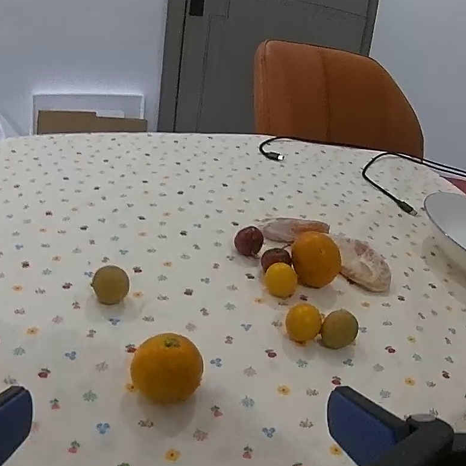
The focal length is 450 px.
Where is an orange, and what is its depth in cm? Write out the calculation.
Pixel: (168, 364)
Opposite edges: (144, 395), (190, 341)
Apparent size = sqrt((190 - 144)^2 + (395 - 341)^2) = 71 px
True size ≈ 3.9 cm
Depth = focal length * true size / apparent size = 450 * 3.9 / 71 = 24.7 cm
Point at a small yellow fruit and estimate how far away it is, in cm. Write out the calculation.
Pixel: (302, 323)
Opposite edges: (303, 303), (303, 342)
Apparent size = 342 - 303 = 39 px
True size ≈ 2.7 cm
Depth = focal length * true size / apparent size = 450 * 2.7 / 39 = 31.2 cm
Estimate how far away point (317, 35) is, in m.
1.647
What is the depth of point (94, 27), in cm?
155.8
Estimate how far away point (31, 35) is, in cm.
153.3
